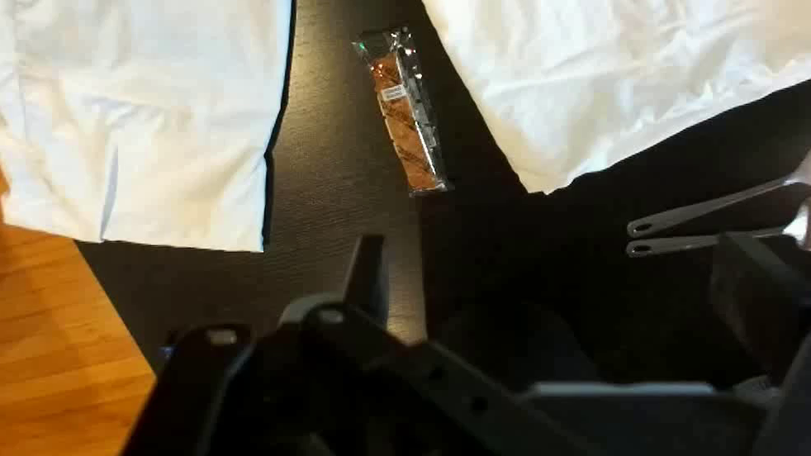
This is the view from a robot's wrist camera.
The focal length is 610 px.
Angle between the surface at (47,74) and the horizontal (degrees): 6
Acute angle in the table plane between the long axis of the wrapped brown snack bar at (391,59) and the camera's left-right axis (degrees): 73
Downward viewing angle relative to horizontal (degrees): 62
